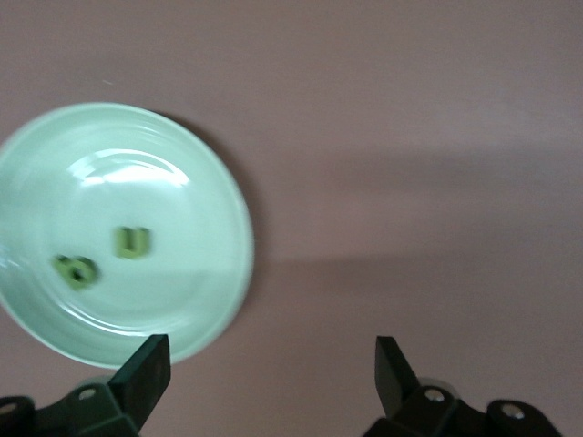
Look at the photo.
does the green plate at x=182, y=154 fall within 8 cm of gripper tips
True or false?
false
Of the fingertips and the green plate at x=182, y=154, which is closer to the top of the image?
the green plate at x=182, y=154
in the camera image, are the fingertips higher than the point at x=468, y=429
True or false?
true
